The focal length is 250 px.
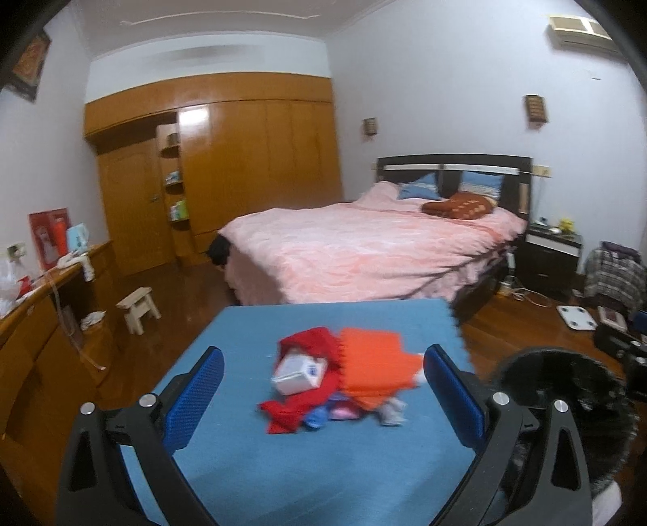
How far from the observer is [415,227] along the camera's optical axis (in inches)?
49.95

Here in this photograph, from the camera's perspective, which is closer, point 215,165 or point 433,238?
point 433,238

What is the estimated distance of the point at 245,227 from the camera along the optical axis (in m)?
1.584

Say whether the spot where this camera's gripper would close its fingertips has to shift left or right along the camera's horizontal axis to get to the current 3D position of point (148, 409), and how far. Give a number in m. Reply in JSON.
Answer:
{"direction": "left", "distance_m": 0.060}

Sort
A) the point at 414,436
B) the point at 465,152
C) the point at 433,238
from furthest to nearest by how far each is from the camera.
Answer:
the point at 465,152 > the point at 433,238 > the point at 414,436

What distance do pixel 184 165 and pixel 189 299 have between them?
1.686m

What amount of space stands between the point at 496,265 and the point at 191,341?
2.001 m

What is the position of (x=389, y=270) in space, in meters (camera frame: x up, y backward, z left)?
(0.020, -0.860, -0.234)

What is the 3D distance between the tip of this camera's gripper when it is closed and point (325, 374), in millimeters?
212

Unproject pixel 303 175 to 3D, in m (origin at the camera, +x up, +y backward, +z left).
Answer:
(1.419, -3.319, 0.289)

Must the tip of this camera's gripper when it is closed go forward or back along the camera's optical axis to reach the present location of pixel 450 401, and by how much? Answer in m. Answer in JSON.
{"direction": "back", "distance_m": 0.050}

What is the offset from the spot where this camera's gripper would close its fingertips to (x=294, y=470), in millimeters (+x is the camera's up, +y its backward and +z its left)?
(-208, -107, 36)

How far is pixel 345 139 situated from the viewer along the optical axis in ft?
10.793

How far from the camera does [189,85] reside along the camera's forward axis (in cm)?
206.5

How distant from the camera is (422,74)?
6.133 feet

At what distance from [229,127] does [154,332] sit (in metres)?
2.536

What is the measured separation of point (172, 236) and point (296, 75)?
9.480 ft

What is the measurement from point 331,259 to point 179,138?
9.111 feet

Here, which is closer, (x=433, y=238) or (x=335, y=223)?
(x=433, y=238)

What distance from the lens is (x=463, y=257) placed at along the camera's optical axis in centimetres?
105.2

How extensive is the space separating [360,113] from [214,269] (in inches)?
110.04

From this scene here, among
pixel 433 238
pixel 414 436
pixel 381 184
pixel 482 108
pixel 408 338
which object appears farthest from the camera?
pixel 381 184

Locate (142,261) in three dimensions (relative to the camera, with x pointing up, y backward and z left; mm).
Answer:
(198, -2867, 2604)

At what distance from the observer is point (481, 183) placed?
5.629ft

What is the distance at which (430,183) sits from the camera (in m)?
2.235

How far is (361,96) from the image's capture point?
2.716m

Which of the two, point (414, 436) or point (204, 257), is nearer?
point (414, 436)
